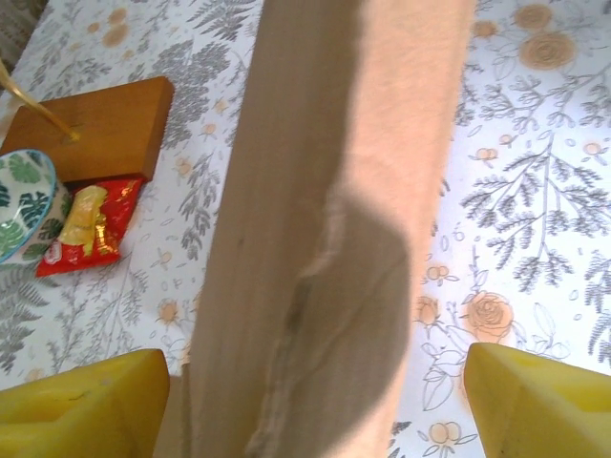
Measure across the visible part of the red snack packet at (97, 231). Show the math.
Actual size ~ 5.4 cm
Edges: (68, 216), (120, 243)
Apparent size = sqrt((120 - 68)**2 + (243 - 216)**2) = 59 px
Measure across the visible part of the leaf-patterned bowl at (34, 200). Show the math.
Actual size ~ 10.5 cm
Edges: (35, 150), (35, 261)
Apparent size = 261 - 150 = 111 px
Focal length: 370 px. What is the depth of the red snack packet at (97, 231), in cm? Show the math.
Depth = focal length * actual size / apparent size = 370 * 5.4 / 59 = 33.9 cm
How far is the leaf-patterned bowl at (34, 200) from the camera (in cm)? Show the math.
Depth = focal length * actual size / apparent size = 370 * 10.5 / 111 = 35.0 cm
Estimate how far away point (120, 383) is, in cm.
7.4
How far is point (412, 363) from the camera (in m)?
0.24
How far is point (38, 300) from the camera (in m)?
0.34
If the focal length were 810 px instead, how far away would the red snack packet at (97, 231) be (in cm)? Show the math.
Depth = focal length * actual size / apparent size = 810 * 5.4 / 59 = 74.1 cm
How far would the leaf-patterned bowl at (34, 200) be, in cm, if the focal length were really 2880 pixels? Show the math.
Depth = focal length * actual size / apparent size = 2880 * 10.5 / 111 = 272.4 cm
